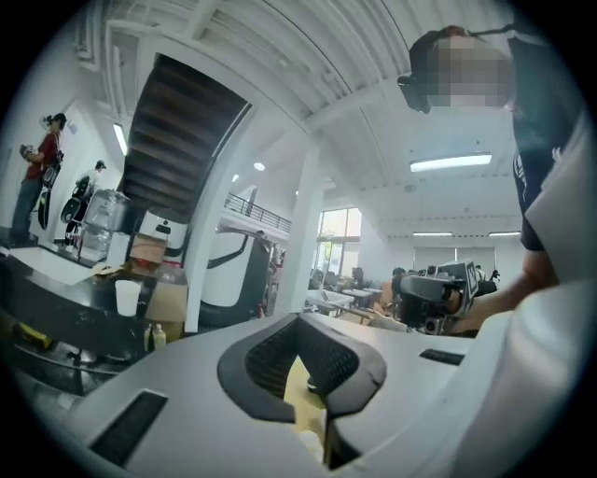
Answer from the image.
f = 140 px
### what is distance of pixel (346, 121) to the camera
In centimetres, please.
142.0 cm

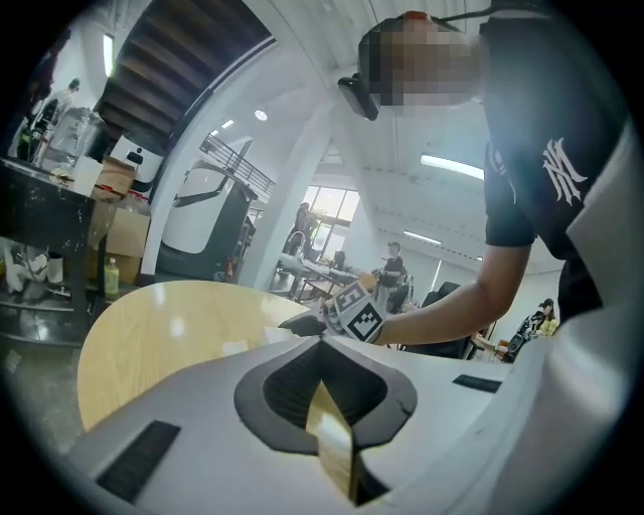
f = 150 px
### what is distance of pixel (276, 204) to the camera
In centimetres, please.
133.5 cm

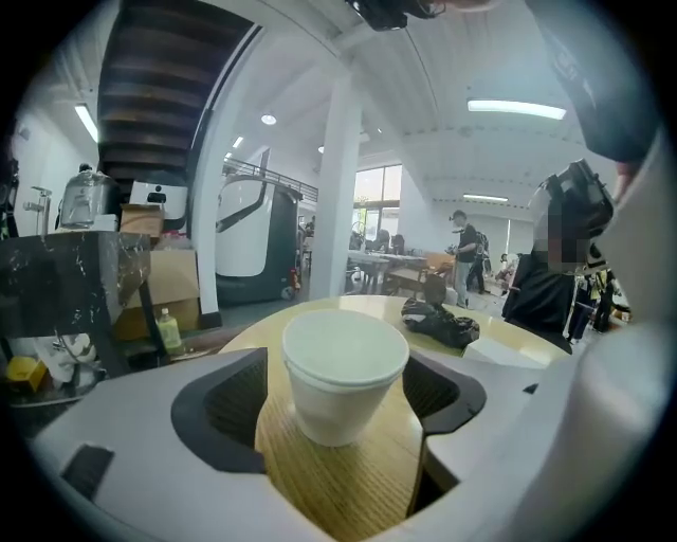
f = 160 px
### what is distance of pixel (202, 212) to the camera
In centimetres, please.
67.0 cm

